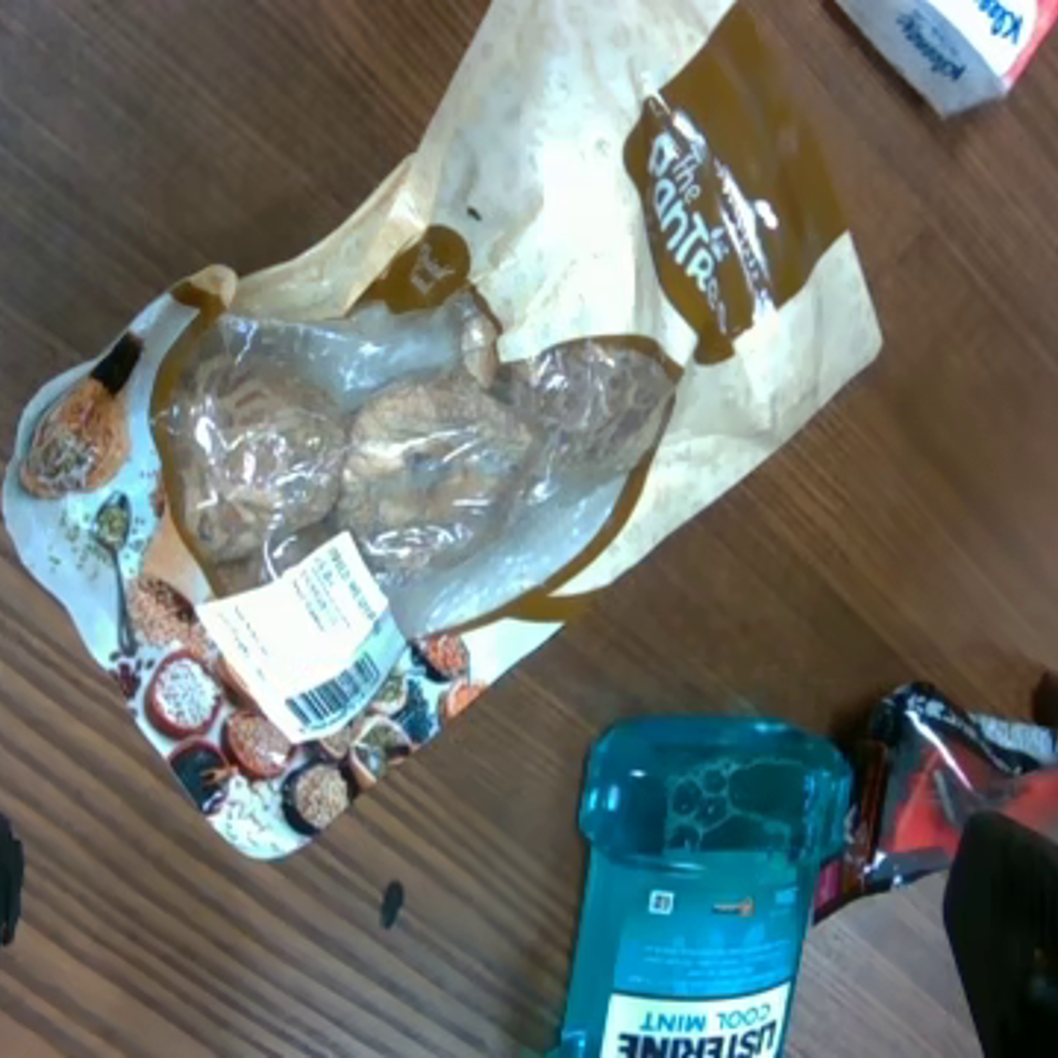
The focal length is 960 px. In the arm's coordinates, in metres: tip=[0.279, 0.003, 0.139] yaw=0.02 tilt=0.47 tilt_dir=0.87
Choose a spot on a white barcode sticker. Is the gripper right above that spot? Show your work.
White barcode sticker: at (307, 633)
Going straight down, the gripper lands at: (296, 622)
Offset right in the image ≈ 0.002 m
Offset up in the image ≈ -0.003 m
Image right, in the arm's axes = (cos(yaw), sin(yaw)) = (cos(0.02), sin(0.02)) = (1.000, 0.020)
Image up, in the arm's axes = (-sin(yaw), cos(yaw)) = (-0.020, 1.000)
Move = offset right * image right + offset up * image up = 0.002 * (1.000, 0.020) + (-0.003) * (-0.020, 1.000) = (0.002, -0.003) m
Target = tip + move = (0.279, 0.003) + (0.002, -0.003) = (0.281, 0.000) m
Distance to move = sqrt(0.002^2 + (-0.003)^2) = 0.004 m
Lined up (within 0.02 m)? 0.004 < 0.02, so yes
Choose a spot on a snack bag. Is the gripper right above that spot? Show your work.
Snack bag: at (392, 436)
Going straight down, the gripper lands at: (296, 622)
Offset right in the image ≈ 0.020 m
Offset up in the image ≈ 0.042 m
Image right, in the arm's axes = (cos(yaw), sin(yaw)) = (cos(0.02), sin(0.02)) = (1.000, 0.020)
Image up, in the arm's axes = (-sin(yaw), cos(yaw)) = (-0.020, 1.000)
Move = offset right * image right + offset up * image up = 0.020 * (1.000, 0.020) + 0.042 * (-0.020, 1.000) = (0.019, 0.042) m
Target = tip + move = (0.279, 0.003) + (0.019, 0.042) = (0.298, 0.045) m
Distance to move = sqrt(0.019^2 + 0.042^2) = 0.046 m
Lined up (within 0.02 m)? 0.046 >= 0.02, so no
